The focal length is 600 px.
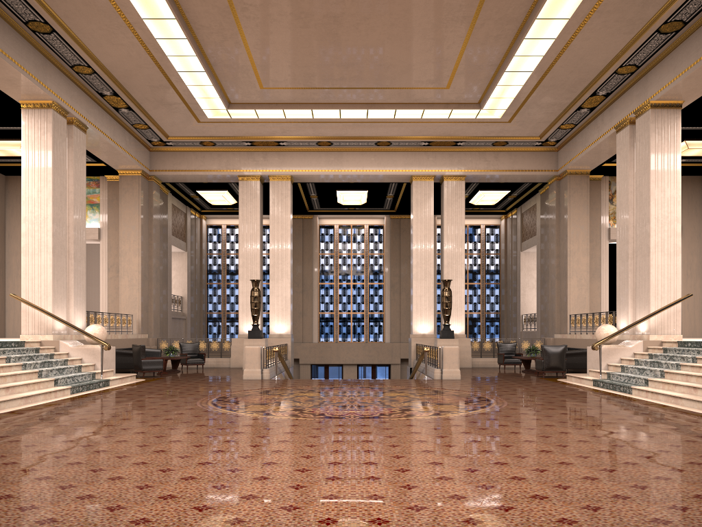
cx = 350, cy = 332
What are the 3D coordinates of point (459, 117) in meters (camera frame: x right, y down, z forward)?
(3.12, -6.17, 17.34)

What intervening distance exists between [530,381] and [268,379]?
6280 millimetres

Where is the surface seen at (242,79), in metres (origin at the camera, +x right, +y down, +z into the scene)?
(-2.70, -6.30, 15.01)

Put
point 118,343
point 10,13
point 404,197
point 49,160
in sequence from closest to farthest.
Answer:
point 10,13
point 49,160
point 118,343
point 404,197

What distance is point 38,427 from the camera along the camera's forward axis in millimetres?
7304

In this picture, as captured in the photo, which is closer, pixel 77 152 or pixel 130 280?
pixel 77 152

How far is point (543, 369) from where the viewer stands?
15.2 m

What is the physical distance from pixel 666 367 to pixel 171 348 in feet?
40.7

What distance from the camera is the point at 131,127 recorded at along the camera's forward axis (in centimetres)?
1796

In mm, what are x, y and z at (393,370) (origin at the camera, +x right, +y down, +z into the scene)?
(1880, 1666, 26506)

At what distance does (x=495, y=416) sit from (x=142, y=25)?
1031 cm

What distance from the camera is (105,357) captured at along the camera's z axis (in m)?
13.9

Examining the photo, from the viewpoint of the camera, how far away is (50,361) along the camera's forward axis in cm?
1215

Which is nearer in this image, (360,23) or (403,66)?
(360,23)

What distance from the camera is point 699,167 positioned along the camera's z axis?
63.2 ft

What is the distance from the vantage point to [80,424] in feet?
24.7

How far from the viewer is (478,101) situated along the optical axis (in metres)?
16.5

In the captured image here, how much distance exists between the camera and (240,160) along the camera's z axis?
19.9 metres

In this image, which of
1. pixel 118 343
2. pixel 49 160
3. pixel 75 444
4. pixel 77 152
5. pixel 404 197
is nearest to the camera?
pixel 75 444

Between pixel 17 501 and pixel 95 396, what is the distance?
7163mm

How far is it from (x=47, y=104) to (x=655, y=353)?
47.7ft

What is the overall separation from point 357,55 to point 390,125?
4.37 metres

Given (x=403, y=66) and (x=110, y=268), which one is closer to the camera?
(x=403, y=66)
